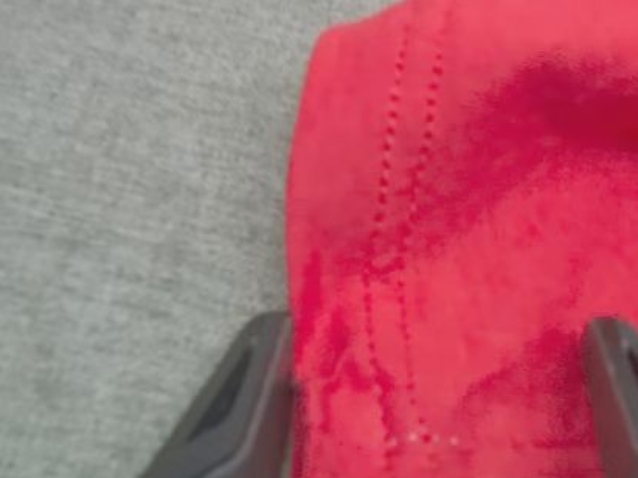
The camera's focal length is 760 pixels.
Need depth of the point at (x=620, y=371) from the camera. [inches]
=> 3.4 in.
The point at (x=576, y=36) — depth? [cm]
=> 11.0 cm.
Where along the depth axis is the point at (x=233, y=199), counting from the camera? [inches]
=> 4.5 in.
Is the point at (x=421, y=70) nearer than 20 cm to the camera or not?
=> Yes.
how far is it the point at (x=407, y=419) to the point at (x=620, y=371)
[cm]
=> 2.7 cm.
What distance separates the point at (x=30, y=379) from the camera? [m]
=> 0.097 m.
